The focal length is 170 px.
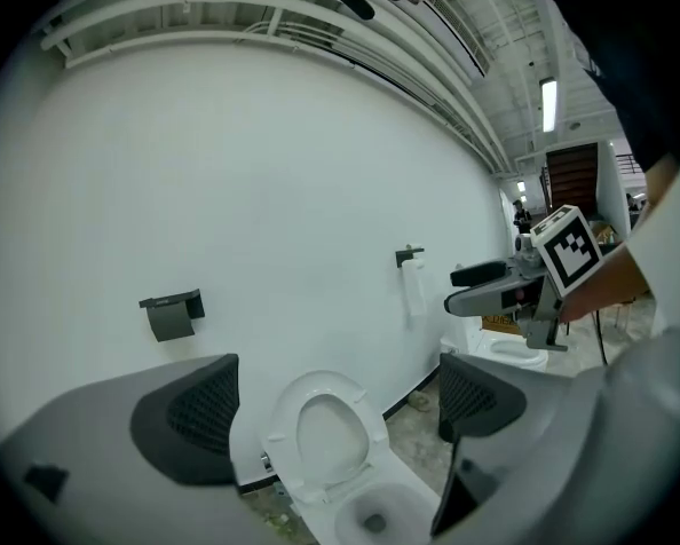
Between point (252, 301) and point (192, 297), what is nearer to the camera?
point (192, 297)

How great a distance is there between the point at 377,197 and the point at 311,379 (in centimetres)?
93.0

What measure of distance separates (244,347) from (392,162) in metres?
1.33

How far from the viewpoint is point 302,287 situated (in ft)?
2.28

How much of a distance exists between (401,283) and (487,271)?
32.35 inches

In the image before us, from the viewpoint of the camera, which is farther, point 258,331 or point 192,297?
point 258,331

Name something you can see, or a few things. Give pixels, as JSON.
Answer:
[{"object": "upright seat", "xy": [319, 437]}, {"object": "paper holder", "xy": [171, 314]}]

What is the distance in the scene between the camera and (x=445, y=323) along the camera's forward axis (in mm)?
1329

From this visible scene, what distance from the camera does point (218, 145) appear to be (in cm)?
51.4

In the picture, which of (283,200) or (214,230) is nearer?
(214,230)

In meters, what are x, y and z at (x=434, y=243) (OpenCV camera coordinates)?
(0.735, -0.231, 1.235)

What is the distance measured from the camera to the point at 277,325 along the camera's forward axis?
0.64 metres

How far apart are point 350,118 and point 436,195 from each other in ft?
3.05

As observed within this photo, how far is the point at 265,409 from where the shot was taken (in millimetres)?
577

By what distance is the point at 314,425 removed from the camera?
0.40 meters

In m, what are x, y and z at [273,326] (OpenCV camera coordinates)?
(-0.260, 0.211, 0.626)

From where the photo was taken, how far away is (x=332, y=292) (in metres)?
0.77

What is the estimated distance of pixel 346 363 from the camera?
791mm
